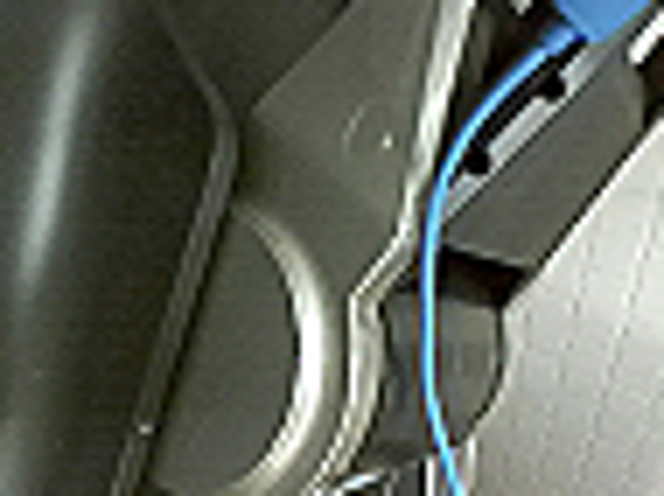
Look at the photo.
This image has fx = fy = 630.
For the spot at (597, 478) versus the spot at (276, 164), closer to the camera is the spot at (276, 164).
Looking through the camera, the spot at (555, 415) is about 1.28m away.
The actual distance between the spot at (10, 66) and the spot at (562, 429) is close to 1.31m.
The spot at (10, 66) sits 0.18m from the camera.
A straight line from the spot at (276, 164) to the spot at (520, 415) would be 1.27m long.
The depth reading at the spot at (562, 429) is 1.29m.
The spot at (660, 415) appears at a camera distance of 1.13m.
